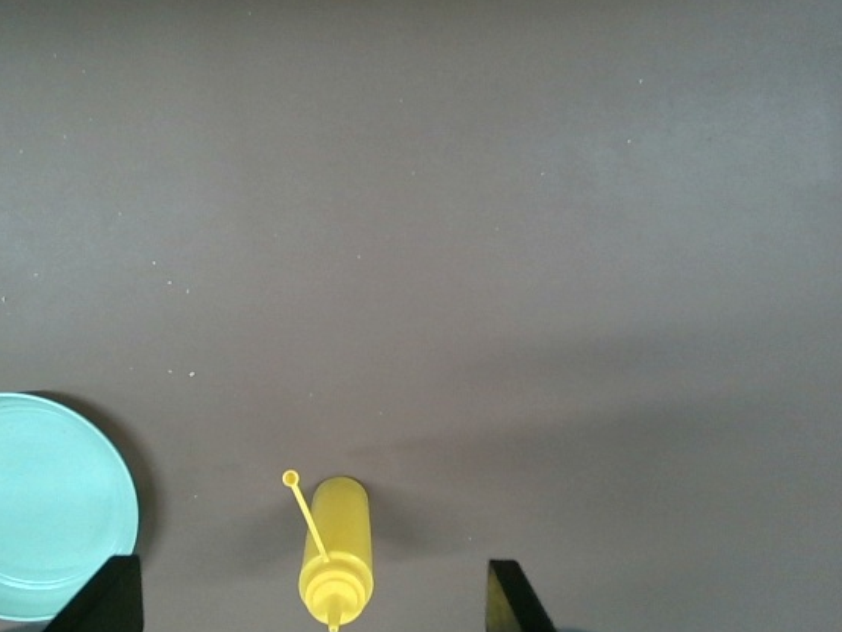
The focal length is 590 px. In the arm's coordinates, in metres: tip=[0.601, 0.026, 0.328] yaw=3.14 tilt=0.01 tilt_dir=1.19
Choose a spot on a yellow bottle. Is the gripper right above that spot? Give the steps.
Yellow bottle: pixel (336, 564)
Where the gripper would land: (343, 382)
Error right in the image: about -0.003 m
Error up in the image: about -0.092 m
Image right, in the arm's axes = (cos(yaw), sin(yaw)) = (cos(3.14), sin(3.14)) = (-1.000, 0.002)
Image up, in the arm's axes = (-sin(yaw), cos(yaw)) = (-0.002, -1.000)
Move = error right * image right + error up * image up = -0.003 * (-1.000, 0.002) + (-0.092) * (-0.002, -1.000) = (0.003, 0.092) m
Goal = tip + move = (0.601, 0.026) + (0.003, 0.092) = (0.604, 0.118) m
Distance to move = sqrt(0.003^2 + 0.092^2) = 0.092 m
Lined up (within 0.02 m)? 0.092 >= 0.02, so no
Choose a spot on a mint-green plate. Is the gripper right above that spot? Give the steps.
Mint-green plate: pixel (15, 496)
Where the gripper would land: (343, 382)
Error right in the image: about -0.282 m
Error up in the image: about -0.093 m
Image right, in the arm's axes = (cos(yaw), sin(yaw)) = (cos(3.14), sin(3.14)) = (-1.000, 0.002)
Image up, in the arm's axes = (-sin(yaw), cos(yaw)) = (-0.002, -1.000)
Move = error right * image right + error up * image up = -0.282 * (-1.000, 0.002) + (-0.093) * (-0.002, -1.000) = (0.282, 0.092) m
Goal = tip + move = (0.601, 0.026) + (0.282, 0.092) = (0.883, 0.118) m
Distance to move = sqrt(0.282^2 + 0.092^2) = 0.297 m
Lined up (within 0.02 m)? 0.297 >= 0.02, so no
